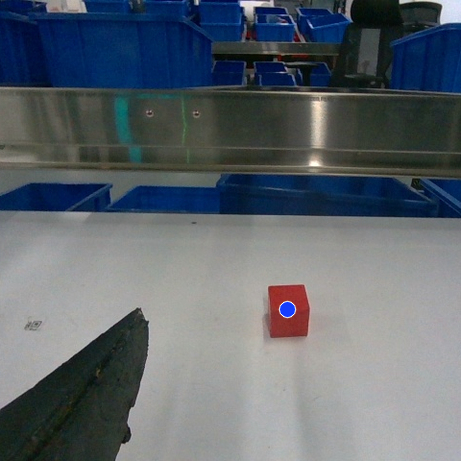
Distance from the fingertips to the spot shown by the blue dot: 25.1 cm.
